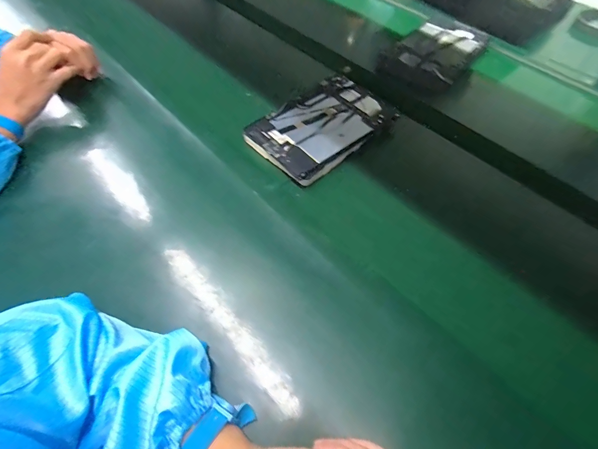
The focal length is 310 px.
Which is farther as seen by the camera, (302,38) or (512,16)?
(302,38)

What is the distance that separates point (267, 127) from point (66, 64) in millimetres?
379

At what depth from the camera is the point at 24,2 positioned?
0.913 metres

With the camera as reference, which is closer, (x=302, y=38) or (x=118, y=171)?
(x=118, y=171)

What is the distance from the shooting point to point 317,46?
134.2 cm

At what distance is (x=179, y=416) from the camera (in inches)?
10.49

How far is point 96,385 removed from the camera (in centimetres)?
27.1

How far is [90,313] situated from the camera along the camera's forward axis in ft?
0.986

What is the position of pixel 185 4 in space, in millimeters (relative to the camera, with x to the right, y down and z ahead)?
(-608, -1177, 1668)

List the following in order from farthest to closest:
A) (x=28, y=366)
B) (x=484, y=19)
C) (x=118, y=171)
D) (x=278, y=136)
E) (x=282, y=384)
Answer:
(x=484, y=19)
(x=118, y=171)
(x=278, y=136)
(x=282, y=384)
(x=28, y=366)

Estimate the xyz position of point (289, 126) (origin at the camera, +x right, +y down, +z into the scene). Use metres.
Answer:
(-0.017, -0.168, 0.536)

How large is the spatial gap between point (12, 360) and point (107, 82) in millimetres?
596

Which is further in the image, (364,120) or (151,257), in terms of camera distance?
(151,257)

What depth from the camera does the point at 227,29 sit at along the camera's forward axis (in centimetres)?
168.0

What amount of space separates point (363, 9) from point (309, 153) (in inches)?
42.44

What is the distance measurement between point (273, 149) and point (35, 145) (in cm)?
41.8

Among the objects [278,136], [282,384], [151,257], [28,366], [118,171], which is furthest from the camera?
[151,257]

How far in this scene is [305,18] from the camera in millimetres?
1373

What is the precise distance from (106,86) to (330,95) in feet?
1.499

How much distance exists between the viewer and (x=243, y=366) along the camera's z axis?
0.346 meters

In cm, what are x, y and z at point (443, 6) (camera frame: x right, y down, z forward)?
(38.6, -58.4, 83.5)

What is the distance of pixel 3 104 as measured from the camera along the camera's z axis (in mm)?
505

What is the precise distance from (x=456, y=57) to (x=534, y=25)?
0.956ft
